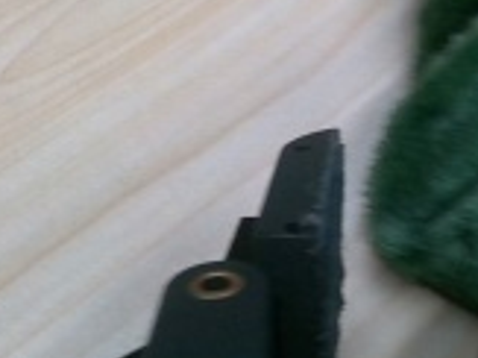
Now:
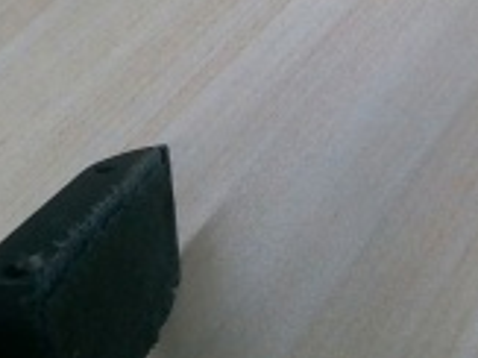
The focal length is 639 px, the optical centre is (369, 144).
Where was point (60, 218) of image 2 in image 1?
on the gripper
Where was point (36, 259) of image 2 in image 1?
on the gripper
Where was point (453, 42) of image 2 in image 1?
out of view
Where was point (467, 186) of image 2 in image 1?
out of view
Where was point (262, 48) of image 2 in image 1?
out of view
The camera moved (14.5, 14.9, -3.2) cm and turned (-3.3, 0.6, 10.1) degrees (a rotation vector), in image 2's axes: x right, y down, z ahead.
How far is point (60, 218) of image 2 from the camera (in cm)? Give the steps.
Match in image 1: it moves with the camera, so can't triangulate
Depth by eye ≈ 6.8 cm
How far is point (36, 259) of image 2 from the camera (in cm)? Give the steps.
Match in image 1: it moves with the camera, so can't triangulate
Depth by eye ≈ 6.1 cm
